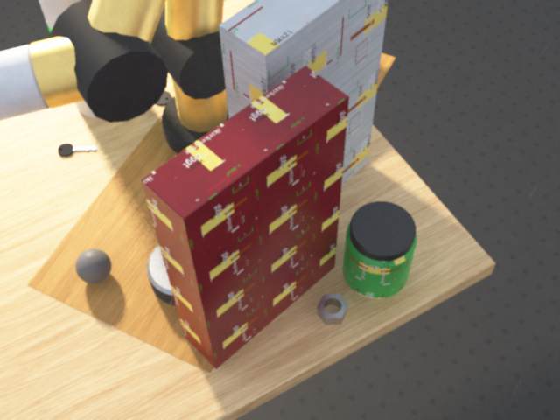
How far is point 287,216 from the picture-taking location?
73.1 centimetres

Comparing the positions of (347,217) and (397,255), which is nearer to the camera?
(397,255)

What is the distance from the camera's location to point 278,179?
67.1 cm

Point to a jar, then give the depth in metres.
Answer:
(379, 249), 0.814 metres

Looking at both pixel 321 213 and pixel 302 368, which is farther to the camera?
pixel 302 368

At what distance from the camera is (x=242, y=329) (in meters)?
0.83

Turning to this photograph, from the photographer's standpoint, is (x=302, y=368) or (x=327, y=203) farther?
(x=302, y=368)

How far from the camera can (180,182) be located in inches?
24.25

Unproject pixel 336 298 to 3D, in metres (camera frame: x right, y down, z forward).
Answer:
(0.067, 0.105, 0.874)

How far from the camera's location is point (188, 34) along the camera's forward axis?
868 millimetres

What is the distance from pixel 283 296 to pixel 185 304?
0.440 ft

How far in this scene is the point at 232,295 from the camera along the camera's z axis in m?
0.75

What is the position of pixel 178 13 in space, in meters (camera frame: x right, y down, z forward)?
(-0.116, -0.226, 0.851)

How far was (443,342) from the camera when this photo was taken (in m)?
1.66

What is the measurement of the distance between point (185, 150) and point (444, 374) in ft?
3.78

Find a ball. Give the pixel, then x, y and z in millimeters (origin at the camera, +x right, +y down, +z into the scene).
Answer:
(93,266), at (-222, 67, 879)

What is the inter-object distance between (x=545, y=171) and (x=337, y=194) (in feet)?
4.31

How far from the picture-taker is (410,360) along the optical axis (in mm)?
1635

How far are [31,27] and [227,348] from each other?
1781 mm
